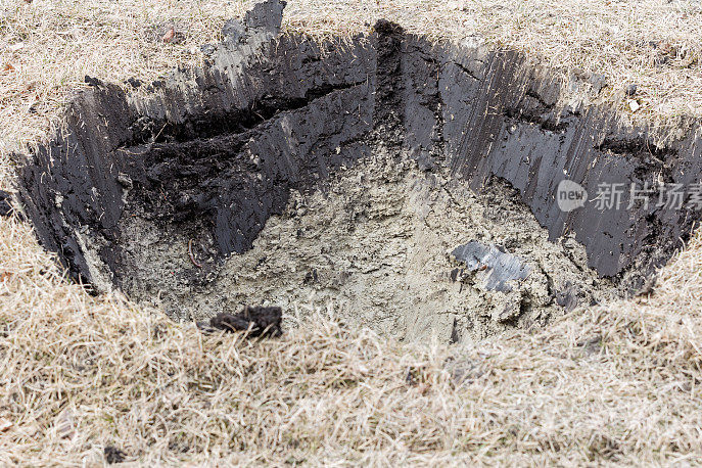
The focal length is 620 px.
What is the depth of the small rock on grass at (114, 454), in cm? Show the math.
Opposite edges: (103, 454), (126, 454)
True size ≈ 8.0 cm
Size in pixels = 126 − 103 = 23 px
Depth = focal length × true size / size in pixels = 620 × 8.0 / 23 = 215.7 cm
